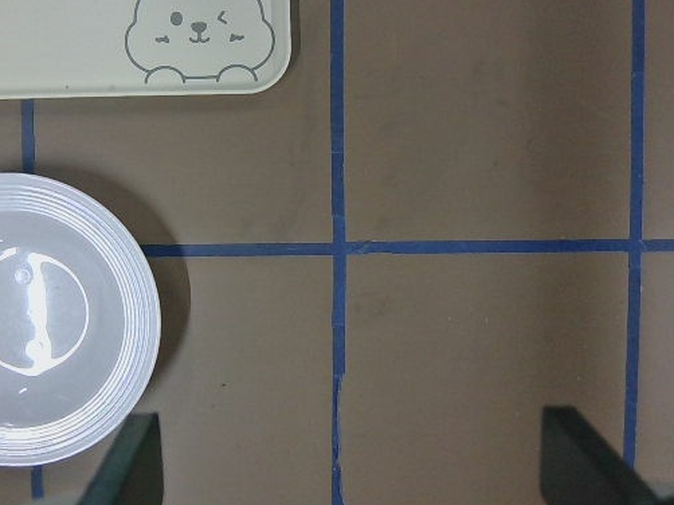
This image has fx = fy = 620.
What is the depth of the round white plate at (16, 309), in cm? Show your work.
True size ≈ 22.3 cm
Edges: (14, 173), (14, 465)
Size in pixels = 465 - 173 = 292 px
Depth = focal length × true size / size in pixels = 620 × 22.3 / 292 = 47.3 cm
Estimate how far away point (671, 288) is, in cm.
50.0
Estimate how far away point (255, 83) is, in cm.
48.9
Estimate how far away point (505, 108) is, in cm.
49.3
